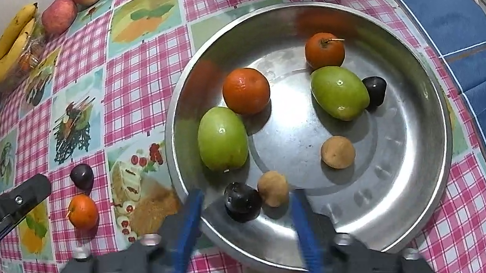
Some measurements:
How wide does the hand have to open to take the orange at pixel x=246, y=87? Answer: roughly 3.7 centimetres
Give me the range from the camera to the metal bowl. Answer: roughly 16.2 centimetres
